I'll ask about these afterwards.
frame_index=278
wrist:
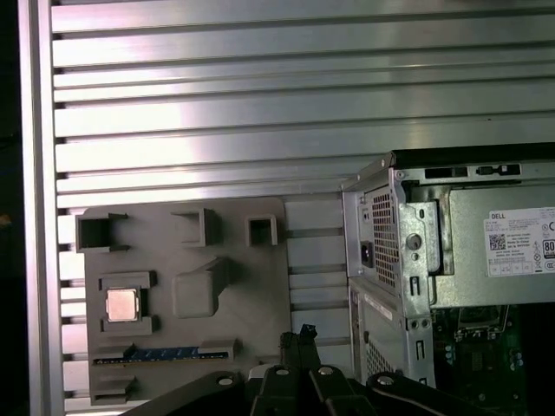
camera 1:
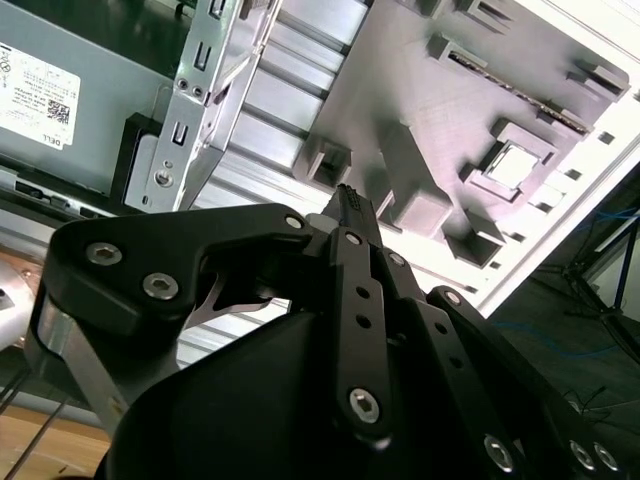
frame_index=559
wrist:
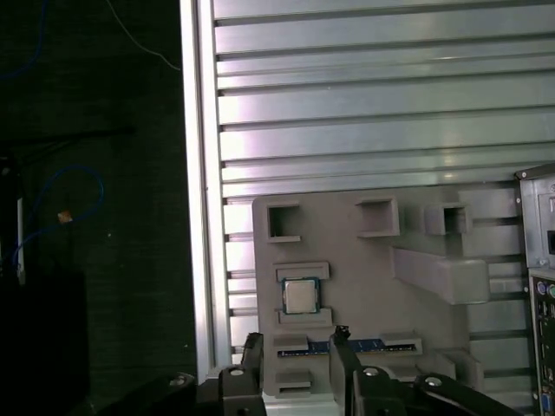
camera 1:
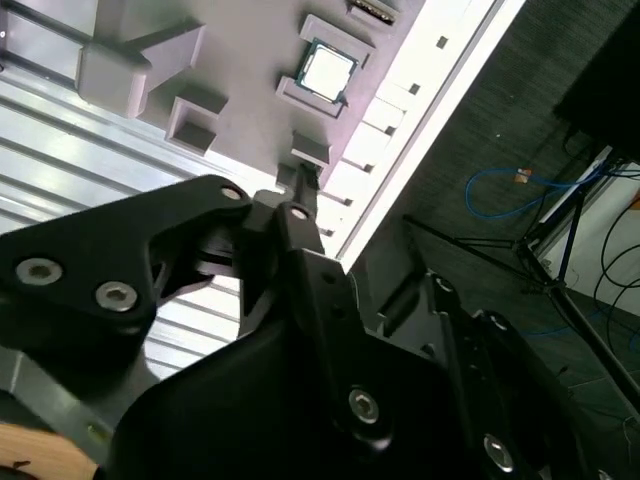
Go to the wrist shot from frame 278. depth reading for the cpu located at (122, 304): 35.5 cm.
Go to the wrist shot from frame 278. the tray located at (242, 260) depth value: 37.2 cm.
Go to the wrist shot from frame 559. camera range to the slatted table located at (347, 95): 37.6 cm.
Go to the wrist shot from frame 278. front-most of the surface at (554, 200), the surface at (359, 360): The surface at (554, 200).
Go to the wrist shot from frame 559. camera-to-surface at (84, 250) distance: 124.0 cm.
